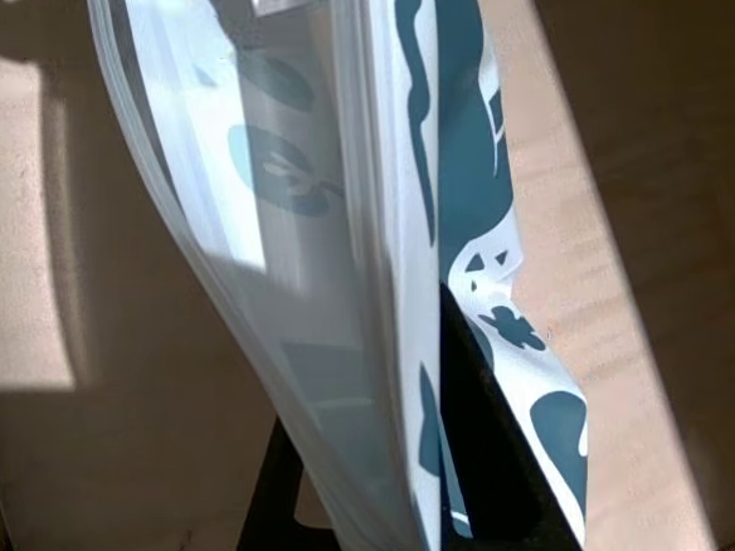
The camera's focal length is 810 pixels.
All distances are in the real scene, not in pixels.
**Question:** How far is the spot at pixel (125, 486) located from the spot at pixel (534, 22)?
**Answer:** About 20.7 centimeters

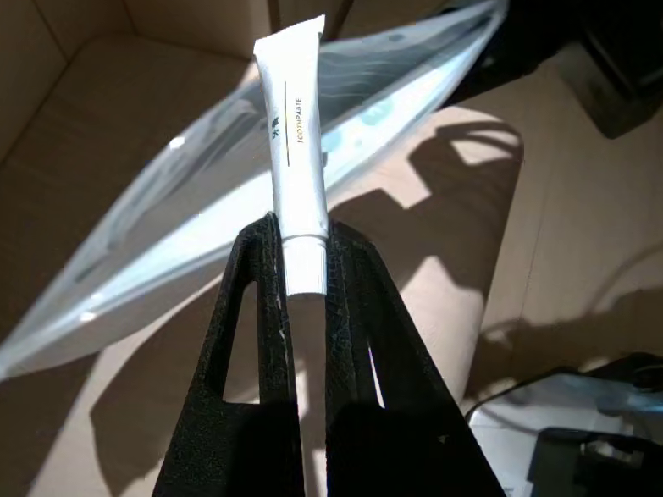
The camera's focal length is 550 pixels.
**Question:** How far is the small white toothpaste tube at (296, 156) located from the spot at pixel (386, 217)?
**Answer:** About 24.6 centimeters

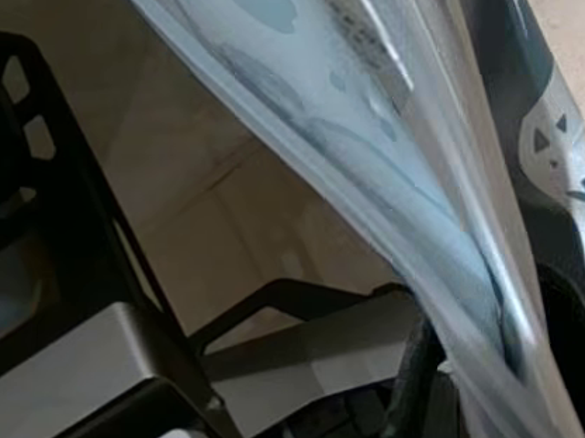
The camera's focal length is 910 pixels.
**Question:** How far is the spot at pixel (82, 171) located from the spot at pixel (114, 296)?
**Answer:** About 9.0 centimeters

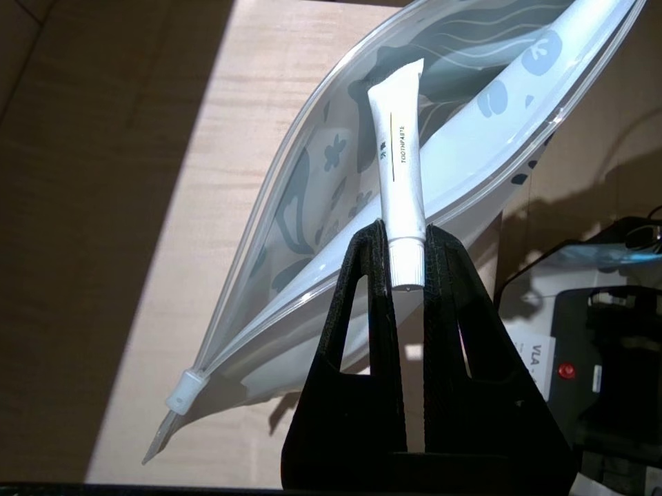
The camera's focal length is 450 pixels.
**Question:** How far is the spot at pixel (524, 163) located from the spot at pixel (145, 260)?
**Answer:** About 23.9 centimeters

